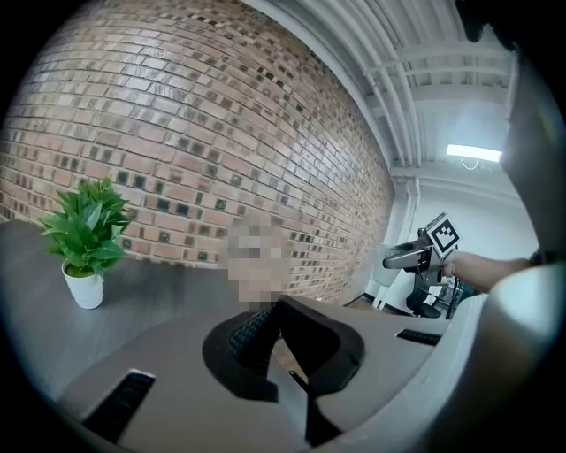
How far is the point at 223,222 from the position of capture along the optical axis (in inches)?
21.79

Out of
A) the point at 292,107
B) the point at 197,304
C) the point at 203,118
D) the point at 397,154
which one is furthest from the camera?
the point at 397,154

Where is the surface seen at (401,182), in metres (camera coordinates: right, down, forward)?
(2.242, -0.813, 1.974)

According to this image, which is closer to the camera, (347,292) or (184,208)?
(184,208)

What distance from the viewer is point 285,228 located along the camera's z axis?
763mm

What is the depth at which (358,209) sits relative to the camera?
4.211 feet

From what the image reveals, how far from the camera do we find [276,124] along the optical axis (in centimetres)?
57.7

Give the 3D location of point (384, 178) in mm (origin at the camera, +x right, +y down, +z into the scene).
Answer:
(1532, -714, 1669)

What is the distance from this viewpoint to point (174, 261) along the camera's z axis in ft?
1.507

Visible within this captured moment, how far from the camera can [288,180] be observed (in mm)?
701

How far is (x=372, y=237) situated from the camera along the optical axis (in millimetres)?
1809

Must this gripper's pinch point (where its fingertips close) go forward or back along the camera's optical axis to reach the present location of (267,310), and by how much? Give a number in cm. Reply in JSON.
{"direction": "back", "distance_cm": 2.8}

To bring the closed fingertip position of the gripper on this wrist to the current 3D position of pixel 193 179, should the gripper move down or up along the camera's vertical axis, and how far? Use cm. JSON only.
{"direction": "up", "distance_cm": 23.2}

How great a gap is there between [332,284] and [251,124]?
1.535m

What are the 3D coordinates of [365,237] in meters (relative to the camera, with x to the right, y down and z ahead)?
(1.103, 0.160, 1.604)

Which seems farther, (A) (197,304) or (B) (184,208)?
(B) (184,208)

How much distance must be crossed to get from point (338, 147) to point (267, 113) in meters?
0.609

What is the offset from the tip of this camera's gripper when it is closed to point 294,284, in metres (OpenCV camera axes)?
(0.083, 0.383, 0.828)

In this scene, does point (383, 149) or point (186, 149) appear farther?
point (383, 149)

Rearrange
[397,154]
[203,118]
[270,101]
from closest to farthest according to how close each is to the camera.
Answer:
1. [203,118]
2. [270,101]
3. [397,154]

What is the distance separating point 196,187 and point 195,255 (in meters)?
0.286

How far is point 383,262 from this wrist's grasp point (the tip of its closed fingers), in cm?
26.5

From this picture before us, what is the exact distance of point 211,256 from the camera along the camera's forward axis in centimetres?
55.2

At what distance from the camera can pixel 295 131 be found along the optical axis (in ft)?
2.131

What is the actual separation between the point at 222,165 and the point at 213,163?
3.7 centimetres

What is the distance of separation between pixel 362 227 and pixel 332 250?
2.066 ft

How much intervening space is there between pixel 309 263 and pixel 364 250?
1205 millimetres
